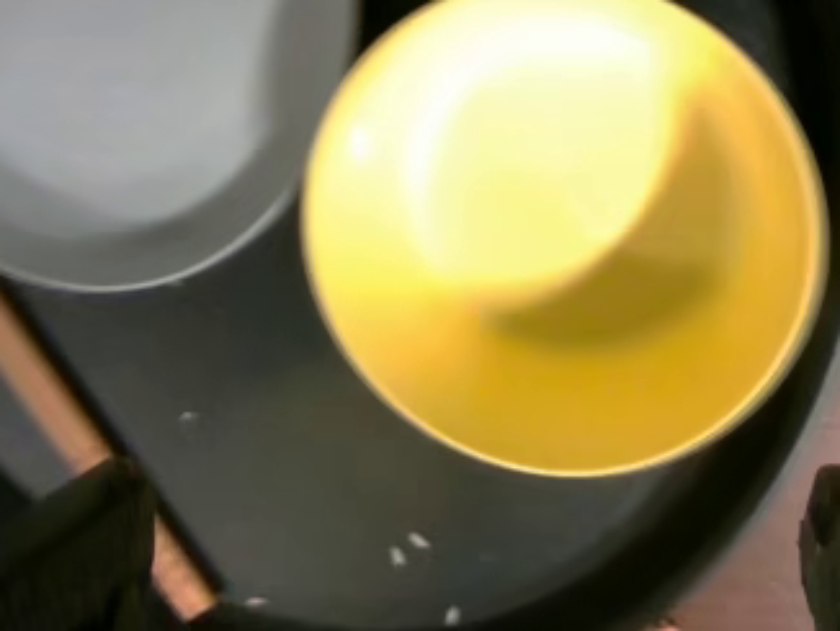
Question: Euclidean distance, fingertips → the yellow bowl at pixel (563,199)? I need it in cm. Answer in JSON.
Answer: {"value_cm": 14.8}

